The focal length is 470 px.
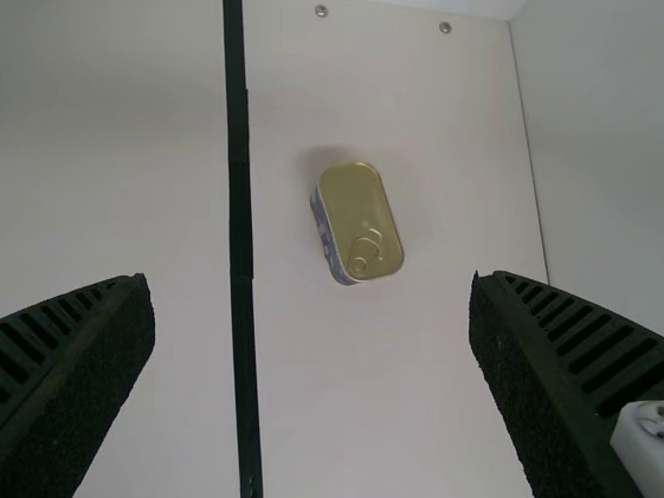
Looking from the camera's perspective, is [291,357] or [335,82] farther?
[335,82]

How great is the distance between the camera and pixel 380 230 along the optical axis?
388mm

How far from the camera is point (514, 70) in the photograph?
0.524m

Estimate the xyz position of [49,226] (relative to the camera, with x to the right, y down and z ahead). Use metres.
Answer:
(-0.222, -0.018, 0.369)

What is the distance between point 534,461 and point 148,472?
346 millimetres

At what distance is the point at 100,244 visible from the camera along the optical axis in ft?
1.232

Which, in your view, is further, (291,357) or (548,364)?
(291,357)

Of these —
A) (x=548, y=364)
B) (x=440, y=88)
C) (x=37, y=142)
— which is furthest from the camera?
(x=440, y=88)

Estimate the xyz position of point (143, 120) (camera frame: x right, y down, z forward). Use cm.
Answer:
(-16.3, -11.2, 40.7)

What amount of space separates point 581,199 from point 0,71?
1.711ft

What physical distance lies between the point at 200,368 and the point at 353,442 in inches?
5.58

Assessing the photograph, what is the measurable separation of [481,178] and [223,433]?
34.7 centimetres

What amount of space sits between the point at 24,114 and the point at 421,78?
0.368 meters

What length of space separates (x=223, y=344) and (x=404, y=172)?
9.29 inches

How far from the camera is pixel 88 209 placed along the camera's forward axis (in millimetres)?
379

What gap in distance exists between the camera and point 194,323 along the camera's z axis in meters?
0.380

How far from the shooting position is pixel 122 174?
392 mm

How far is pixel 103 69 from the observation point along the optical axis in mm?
408

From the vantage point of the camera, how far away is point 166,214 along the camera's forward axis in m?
0.394

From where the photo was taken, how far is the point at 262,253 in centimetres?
40.7

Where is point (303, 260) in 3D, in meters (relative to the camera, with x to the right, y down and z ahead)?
(-0.025, 0.011, 0.414)

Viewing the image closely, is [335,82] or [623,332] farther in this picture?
[335,82]

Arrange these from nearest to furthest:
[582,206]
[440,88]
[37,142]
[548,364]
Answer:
[548,364] < [37,142] < [582,206] < [440,88]
